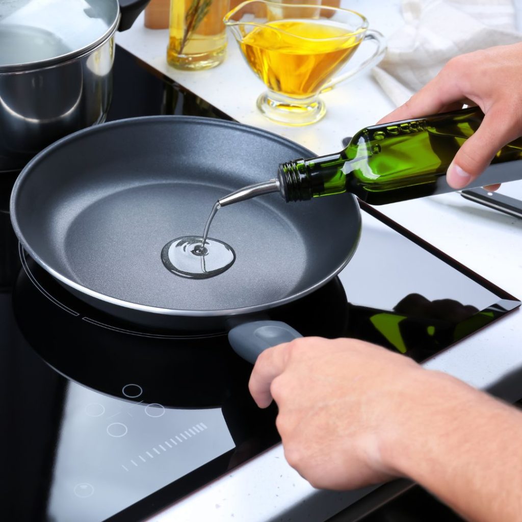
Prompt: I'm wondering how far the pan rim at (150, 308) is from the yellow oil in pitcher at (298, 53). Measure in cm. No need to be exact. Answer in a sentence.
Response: The direct distance between the yellow oil in pitcher at (298, 53) and the pan rim at (150, 308) works out to 37 centimeters.

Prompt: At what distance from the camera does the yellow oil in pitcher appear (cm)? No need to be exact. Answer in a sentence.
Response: From the lens, the yellow oil in pitcher is about 99 centimeters away.

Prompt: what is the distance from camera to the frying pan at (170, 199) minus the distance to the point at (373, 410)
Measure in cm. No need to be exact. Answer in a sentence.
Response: The camera's distance to the frying pan at (170, 199) is greater than its distance to the point at (373, 410) by 30 centimeters.

